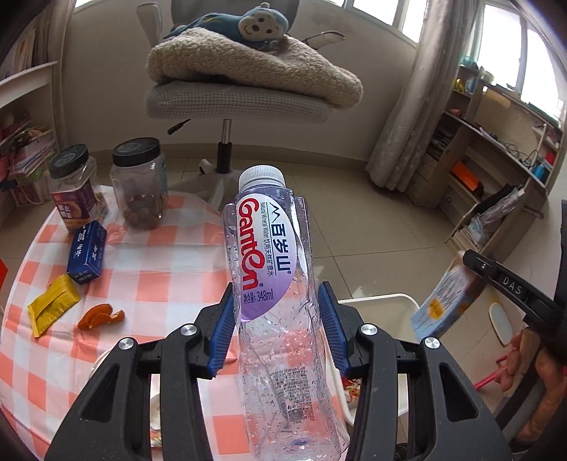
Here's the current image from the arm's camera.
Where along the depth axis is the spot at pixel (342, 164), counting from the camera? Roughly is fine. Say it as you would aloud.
one hundred forty-one centimetres
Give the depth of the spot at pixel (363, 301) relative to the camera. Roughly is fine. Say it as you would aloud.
thirty-six centimetres
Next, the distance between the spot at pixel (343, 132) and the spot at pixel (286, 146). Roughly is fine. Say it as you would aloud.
thirty-nine centimetres
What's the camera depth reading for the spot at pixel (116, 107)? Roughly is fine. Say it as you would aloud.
seventy-nine centimetres
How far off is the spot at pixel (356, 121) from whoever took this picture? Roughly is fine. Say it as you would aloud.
one hundred twenty-two centimetres
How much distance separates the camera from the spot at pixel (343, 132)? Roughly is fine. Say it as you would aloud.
one hundred twenty-six centimetres
